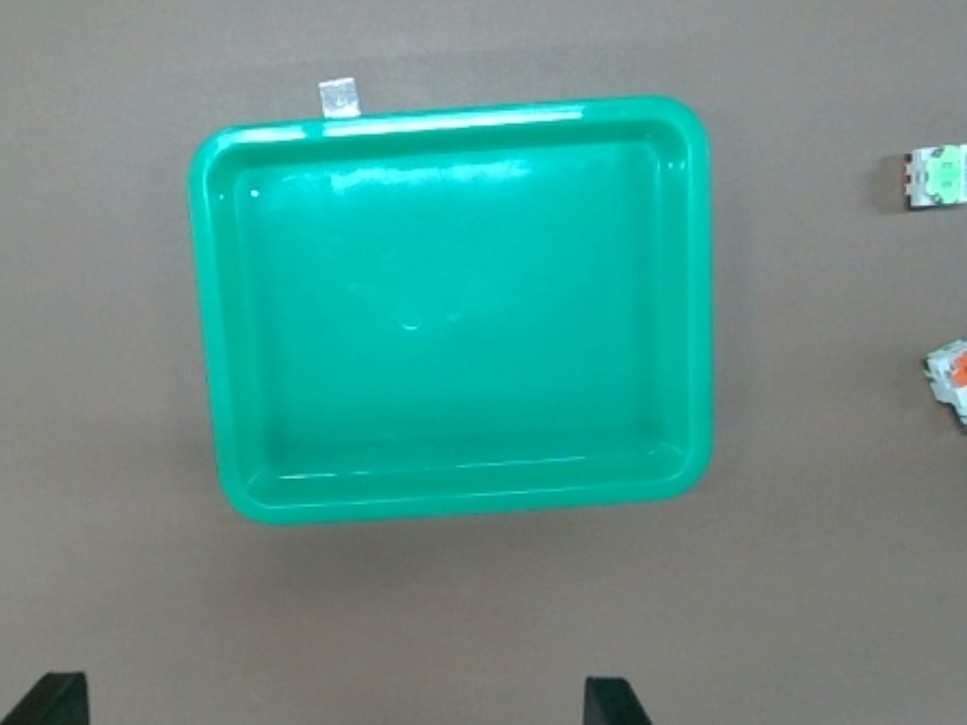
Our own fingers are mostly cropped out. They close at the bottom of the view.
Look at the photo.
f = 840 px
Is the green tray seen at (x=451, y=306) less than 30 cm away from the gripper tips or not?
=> no
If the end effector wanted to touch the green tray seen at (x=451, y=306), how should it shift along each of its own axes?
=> right 5.0 cm, up 7.4 cm and forward 41.6 cm
